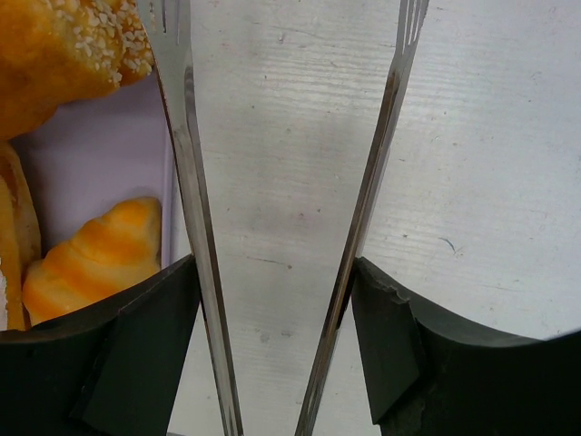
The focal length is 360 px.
Would pixel x=546, y=153 be more than 400 millimeters from the camera in this shot?
no
The croissant near x=94, y=259 from pixel x=161, y=174, distance? Measure in mm. Answer in a sentence.
From the croissant near x=94, y=259 to pixel x=161, y=174 it is 61 millimeters.
Depth estimate for the croissant near x=94, y=259, please. Measure in mm. Answer in a sentence.
Relative to the camera, the croissant near x=94, y=259 sits at a depth of 195 millimeters.
What is the distance between the camera and pixel x=565, y=279? Measure in mm. Answer in a sentence.
Along the camera's viewing axis, pixel x=565, y=279 is 210 millimeters out.
